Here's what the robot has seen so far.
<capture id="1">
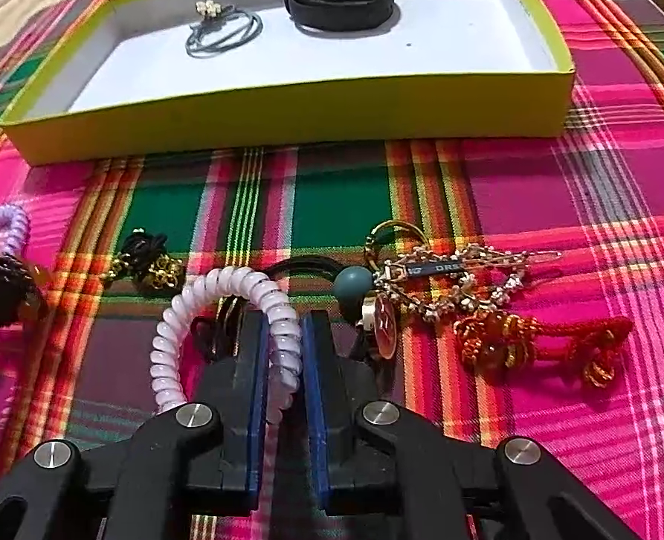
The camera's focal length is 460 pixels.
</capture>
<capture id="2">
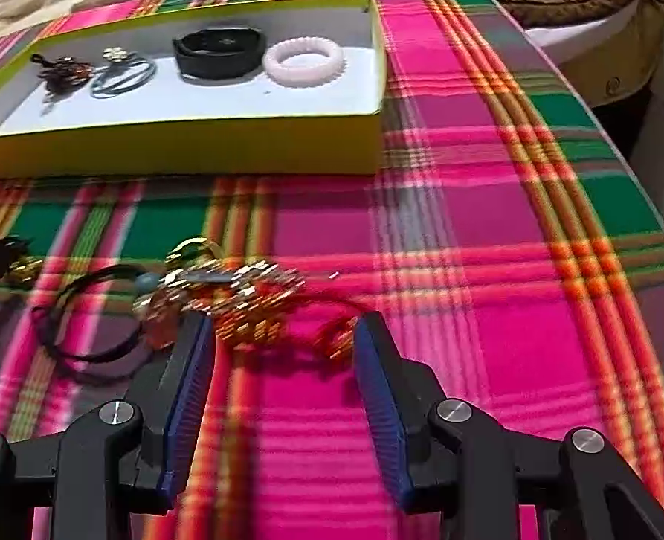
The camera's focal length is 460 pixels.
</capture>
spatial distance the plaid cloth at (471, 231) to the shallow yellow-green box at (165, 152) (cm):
14.2
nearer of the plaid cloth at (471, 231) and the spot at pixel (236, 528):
spot at pixel (236, 528)
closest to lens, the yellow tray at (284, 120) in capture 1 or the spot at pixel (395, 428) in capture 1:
spot at pixel (395, 428) in capture 1
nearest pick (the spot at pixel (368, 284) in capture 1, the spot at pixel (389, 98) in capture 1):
spot at pixel (368, 284) in capture 1
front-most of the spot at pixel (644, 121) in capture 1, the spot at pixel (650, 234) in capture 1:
spot at pixel (650, 234) in capture 1
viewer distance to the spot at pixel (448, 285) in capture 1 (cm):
14.5
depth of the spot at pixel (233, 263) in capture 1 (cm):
16.4
